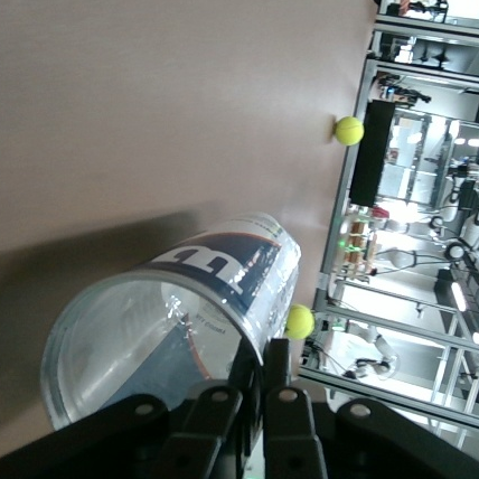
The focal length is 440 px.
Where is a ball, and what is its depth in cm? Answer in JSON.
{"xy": [348, 129], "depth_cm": 100.0}
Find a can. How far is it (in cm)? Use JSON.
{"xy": [159, 328], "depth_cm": 19.5}
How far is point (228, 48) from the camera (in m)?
0.32
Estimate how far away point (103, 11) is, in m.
0.18
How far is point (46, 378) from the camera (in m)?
0.15
